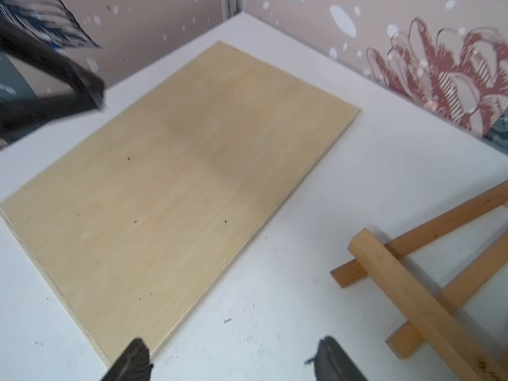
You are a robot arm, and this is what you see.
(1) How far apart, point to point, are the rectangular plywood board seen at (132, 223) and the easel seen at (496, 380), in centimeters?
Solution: I'd say 37.9cm.
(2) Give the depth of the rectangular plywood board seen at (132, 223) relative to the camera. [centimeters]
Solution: About 37.8cm.
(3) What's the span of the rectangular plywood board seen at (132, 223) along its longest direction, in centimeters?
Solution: Around 44.9cm, longest side.
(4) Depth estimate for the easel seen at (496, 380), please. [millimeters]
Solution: It's roughly 240mm from the lens.
